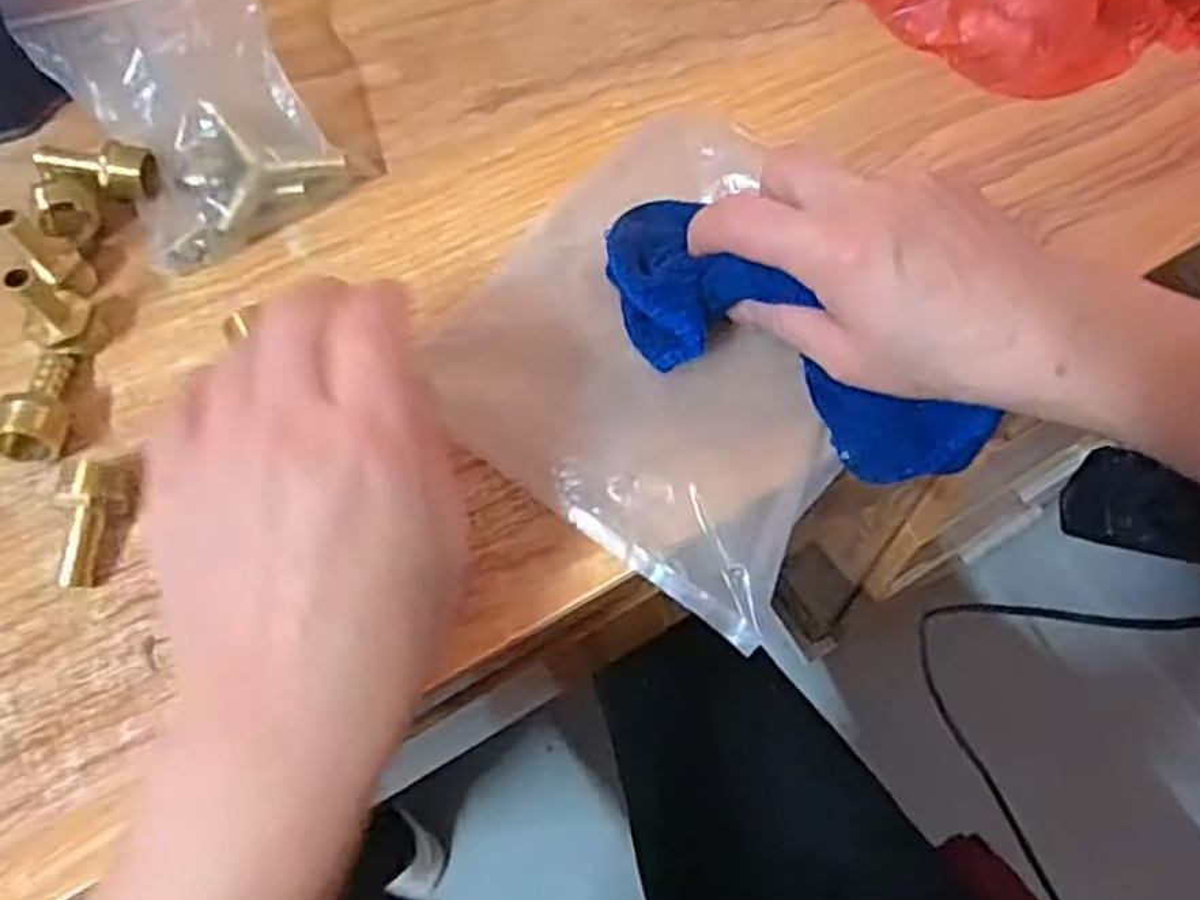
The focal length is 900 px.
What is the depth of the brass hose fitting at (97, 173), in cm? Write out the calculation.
Edge pixels: (34, 151), (157, 185)
Actual span ≈ 4.9 cm
Span in pixels = √((157 − 34)² + (185 − 151)²) = 128 px
Depth = focal length × actual span / span in pixels = 900 × 4.9 / 128 = 34.5 cm
